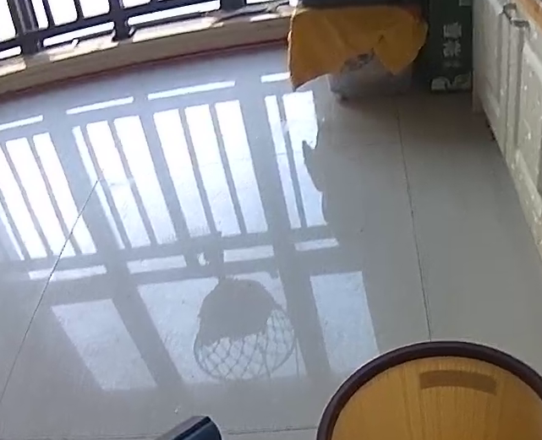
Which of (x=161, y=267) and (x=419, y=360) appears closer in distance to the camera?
(x=419, y=360)

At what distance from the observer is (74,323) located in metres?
1.22

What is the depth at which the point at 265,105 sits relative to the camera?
180.3 cm

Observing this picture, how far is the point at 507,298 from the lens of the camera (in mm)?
1027

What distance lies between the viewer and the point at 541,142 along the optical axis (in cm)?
92.6

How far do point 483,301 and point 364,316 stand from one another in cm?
21.0

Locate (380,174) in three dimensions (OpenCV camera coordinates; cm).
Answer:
(24.6, -10.4, 141.7)

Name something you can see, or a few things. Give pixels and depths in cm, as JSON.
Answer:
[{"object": "bin", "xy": [445, 425], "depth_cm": 71.0}, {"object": "tiled floor", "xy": [94, 252], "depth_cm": 139.8}]

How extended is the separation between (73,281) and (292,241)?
0.49 meters

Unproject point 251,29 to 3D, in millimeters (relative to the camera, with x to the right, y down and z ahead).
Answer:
(-89, -662, 2151)

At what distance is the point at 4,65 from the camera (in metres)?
2.38

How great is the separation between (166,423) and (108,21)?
1.77 meters

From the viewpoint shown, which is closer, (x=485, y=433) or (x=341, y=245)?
(x=485, y=433)

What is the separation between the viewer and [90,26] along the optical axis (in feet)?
7.60

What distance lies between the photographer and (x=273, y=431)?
0.92 meters

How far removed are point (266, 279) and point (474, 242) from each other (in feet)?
1.33

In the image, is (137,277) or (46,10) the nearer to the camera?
(137,277)

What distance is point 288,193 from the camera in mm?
1428
